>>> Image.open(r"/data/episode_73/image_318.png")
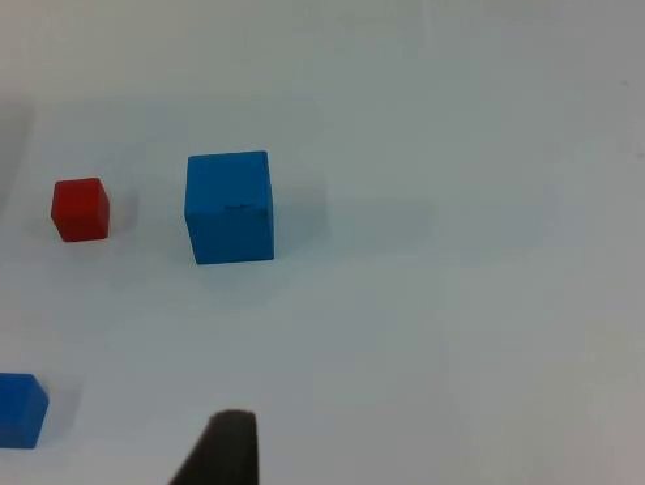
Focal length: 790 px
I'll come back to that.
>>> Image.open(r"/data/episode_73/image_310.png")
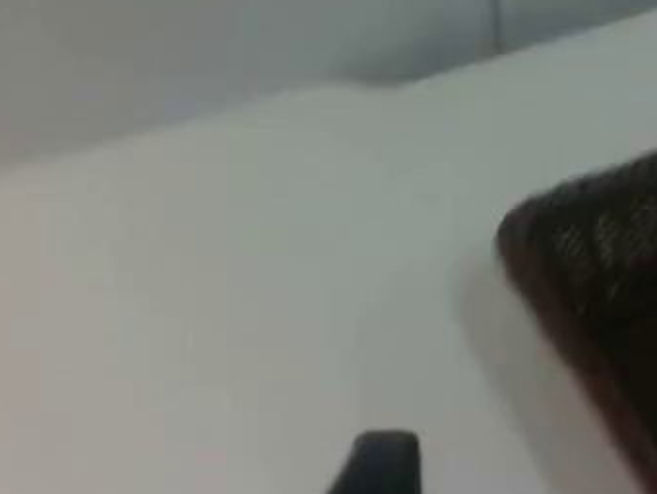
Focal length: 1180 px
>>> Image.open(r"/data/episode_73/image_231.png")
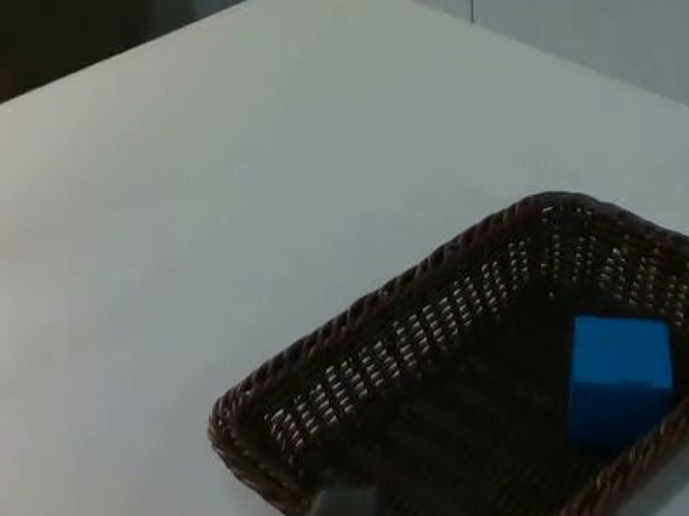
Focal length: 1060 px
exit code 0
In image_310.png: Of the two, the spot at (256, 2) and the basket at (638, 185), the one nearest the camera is the basket at (638, 185).
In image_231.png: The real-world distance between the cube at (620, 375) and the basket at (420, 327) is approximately 0.129 m.
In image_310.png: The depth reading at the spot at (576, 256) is 0.606 m.
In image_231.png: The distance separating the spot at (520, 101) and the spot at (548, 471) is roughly 0.415 m.
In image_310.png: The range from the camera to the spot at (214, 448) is 0.599 m.
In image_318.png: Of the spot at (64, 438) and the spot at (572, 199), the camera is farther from the spot at (572, 199).
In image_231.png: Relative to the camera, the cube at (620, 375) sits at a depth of 0.539 m.
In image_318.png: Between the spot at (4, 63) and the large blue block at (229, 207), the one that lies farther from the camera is the spot at (4, 63).
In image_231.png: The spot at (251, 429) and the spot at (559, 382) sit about 0.185 m from each other.
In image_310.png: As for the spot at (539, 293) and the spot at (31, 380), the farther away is the spot at (31, 380).
